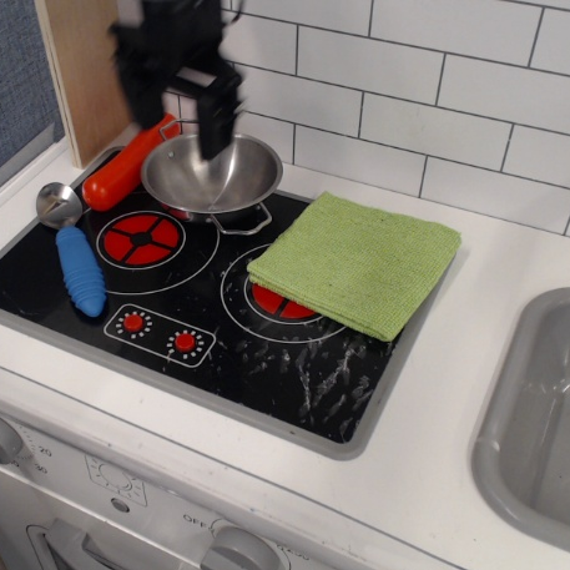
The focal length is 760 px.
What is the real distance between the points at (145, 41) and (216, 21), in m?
0.04
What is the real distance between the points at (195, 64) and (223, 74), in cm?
2.0
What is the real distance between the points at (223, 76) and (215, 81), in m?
0.006
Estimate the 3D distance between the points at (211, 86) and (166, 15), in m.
0.05
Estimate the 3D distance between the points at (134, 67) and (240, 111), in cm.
7.8
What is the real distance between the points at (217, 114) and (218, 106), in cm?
0.5
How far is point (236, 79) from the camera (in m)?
0.44
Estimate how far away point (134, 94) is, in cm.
49.7
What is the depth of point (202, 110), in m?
0.46
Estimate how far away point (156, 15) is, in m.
0.43
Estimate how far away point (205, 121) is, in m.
0.47
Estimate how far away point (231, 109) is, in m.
0.46
